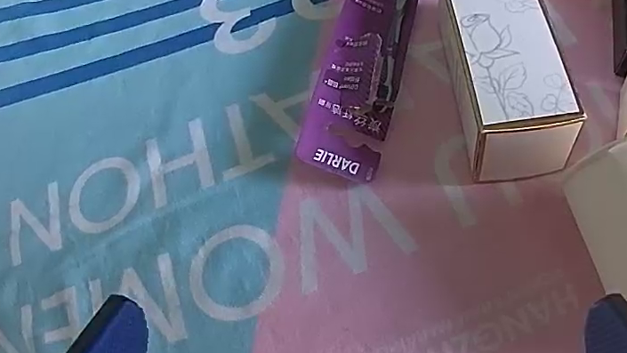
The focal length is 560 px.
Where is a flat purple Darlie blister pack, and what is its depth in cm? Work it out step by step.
Position in the image: (373, 40)
Edges: (337, 22), (408, 42)
Apparent size = sqrt((408 - 337)**2 + (42 - 22)**2) = 74 px
Physical size ~ 4.0 cm
Distance from the camera = focal length * physical size / apparent size = 560 * 4.0 / 74 = 30.3 cm
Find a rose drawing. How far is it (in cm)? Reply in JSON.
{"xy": [507, 67], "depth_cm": 23.5}
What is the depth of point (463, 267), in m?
0.24
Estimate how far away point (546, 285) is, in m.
0.23
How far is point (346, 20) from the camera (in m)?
0.29
